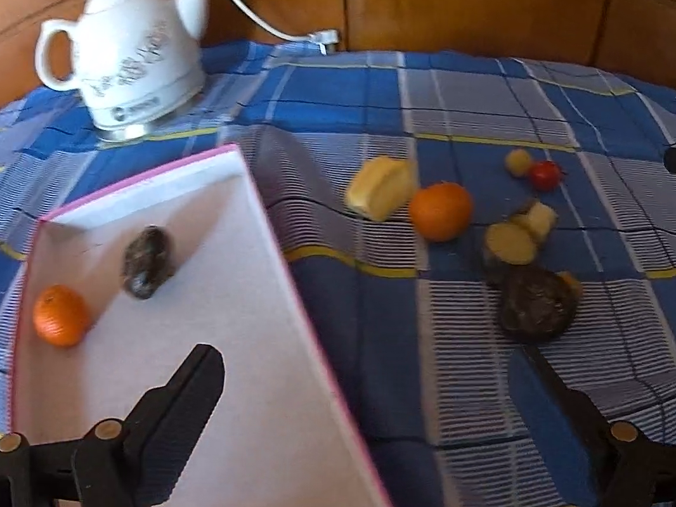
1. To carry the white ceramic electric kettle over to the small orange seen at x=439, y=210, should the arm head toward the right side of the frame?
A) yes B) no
A
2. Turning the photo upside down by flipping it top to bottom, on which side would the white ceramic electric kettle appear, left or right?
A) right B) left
B
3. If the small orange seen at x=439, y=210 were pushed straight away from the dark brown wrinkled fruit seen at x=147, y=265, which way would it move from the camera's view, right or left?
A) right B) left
A
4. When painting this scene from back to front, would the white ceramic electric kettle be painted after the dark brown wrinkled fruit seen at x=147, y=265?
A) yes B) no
B
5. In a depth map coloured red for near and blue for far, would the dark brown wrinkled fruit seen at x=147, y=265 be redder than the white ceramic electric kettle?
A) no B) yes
B
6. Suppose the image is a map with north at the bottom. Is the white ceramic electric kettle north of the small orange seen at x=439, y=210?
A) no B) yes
A
